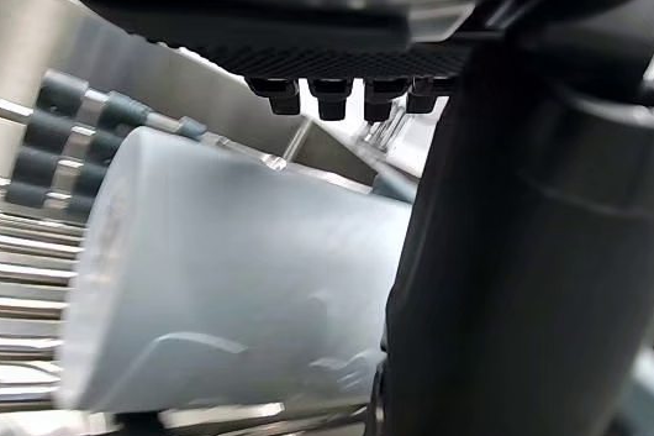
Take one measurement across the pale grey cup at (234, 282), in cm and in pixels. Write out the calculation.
Actual span: about 8.0 cm
Edge pixels: (202, 406), (265, 167)
Span in pixels = sqrt((265 - 202)^2 + (406 - 167)^2) = 247 px
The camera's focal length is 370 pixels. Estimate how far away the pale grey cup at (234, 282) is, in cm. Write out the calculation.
Depth = focal length * actual span / span in pixels = 370 * 8.0 / 247 = 12.0 cm
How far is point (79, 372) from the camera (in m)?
0.108
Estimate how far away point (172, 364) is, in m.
0.108
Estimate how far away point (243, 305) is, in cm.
11.7
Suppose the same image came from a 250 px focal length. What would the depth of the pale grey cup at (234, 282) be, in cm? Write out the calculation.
Depth = focal length * actual span / span in pixels = 250 * 8.0 / 247 = 8.1 cm
